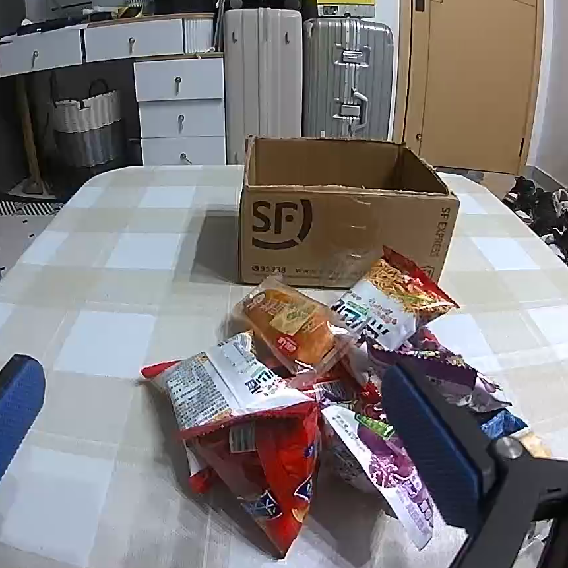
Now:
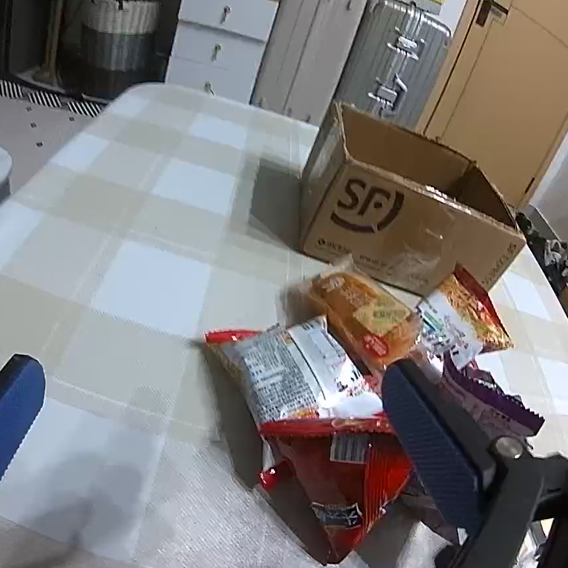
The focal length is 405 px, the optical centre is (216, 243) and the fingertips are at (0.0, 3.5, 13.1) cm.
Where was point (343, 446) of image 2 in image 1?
[237, 437]
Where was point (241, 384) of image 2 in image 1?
[172, 406]
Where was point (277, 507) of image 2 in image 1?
[218, 509]
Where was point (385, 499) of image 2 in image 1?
[298, 483]
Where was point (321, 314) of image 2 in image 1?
[244, 331]
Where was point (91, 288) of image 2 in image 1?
[54, 355]
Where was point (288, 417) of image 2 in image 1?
[203, 423]
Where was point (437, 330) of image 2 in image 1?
[361, 316]
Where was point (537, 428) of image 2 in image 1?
[473, 382]
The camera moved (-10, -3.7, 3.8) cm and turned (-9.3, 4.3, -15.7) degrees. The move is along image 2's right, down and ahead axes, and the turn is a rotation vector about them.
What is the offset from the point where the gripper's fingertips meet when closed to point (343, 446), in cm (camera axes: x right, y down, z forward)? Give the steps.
Match in image 1: (237, 437)
Lens distortion: too large to triangulate
Depth by eye: about 20.0 cm
Right of the camera: about 7.2 cm
Down from the camera: about 11.4 cm
From the fingertips = (right, down, depth) - fingertips = (7.2, 11.4, 20.0) - (0.0, 3.5, 13.1) = (7.2, 7.9, 6.9) cm
Would the fingertips close on that exact spot? no
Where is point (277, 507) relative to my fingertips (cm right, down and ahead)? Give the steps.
Match in image 1: (218, 509)
Lens distortion: too large to triangulate
Depth by eye: about 22.3 cm
Right of the camera: about 4.0 cm
Down from the camera: about 17.4 cm
From the fingertips = (right, down, depth) - fingertips = (4.0, 17.4, 22.3) - (0.0, 3.5, 13.1) = (4.0, 13.9, 9.2) cm
Would the fingertips close on that exact spot? no
